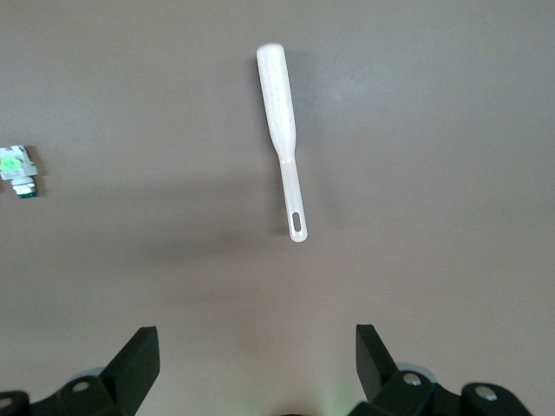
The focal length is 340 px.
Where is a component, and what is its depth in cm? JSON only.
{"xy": [18, 168], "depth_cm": 52.0}
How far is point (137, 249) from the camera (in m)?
0.576
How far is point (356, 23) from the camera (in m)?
0.478
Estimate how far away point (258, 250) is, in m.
0.569
